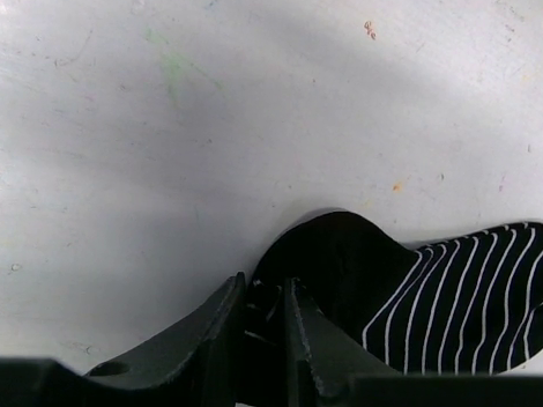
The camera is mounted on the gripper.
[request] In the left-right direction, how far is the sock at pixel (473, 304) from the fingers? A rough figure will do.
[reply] Right: 9 centimeters
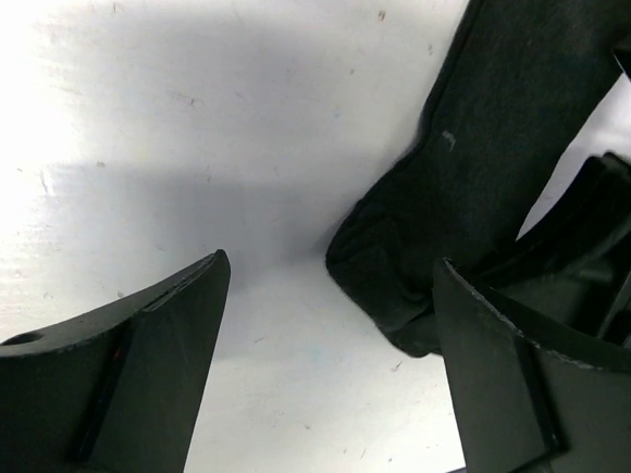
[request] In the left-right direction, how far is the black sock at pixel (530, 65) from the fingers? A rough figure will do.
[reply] Right: 9 centimeters
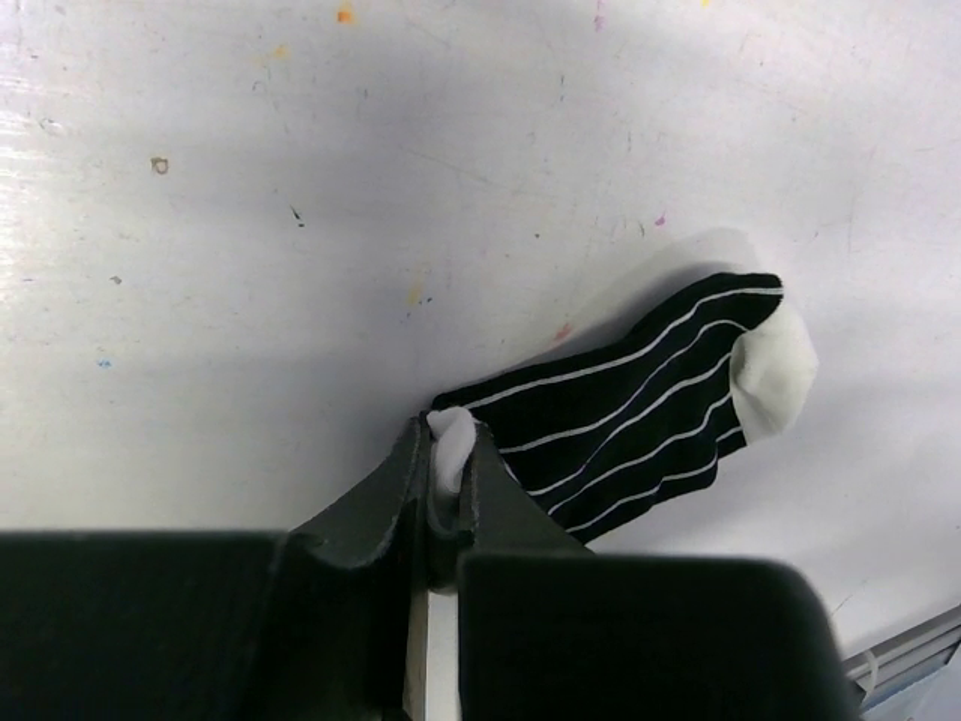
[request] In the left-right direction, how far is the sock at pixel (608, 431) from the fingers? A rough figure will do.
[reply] Right: 5 centimeters
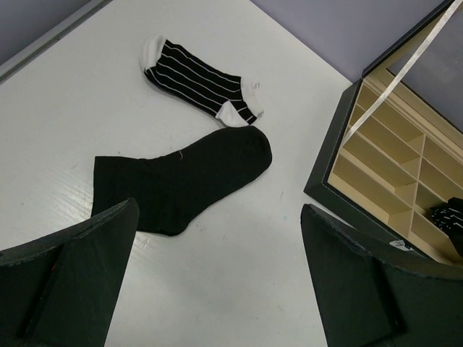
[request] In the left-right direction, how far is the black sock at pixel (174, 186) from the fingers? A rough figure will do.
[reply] Left: 7 centimeters
